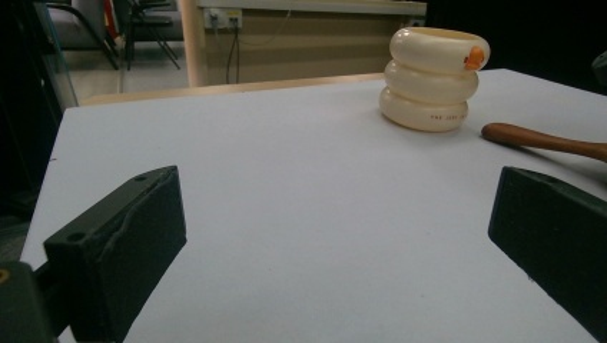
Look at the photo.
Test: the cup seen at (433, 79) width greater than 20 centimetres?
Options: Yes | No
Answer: No
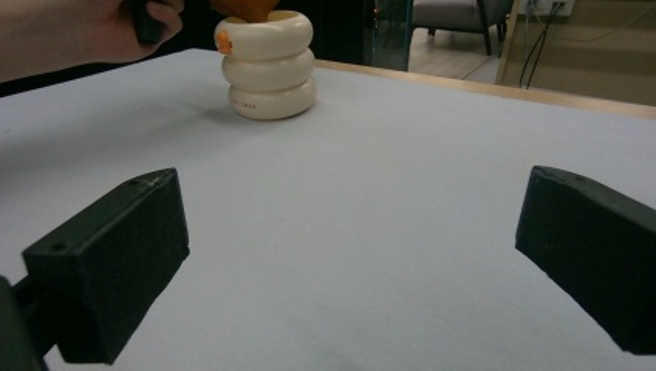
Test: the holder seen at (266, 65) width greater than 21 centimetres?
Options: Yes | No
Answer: No
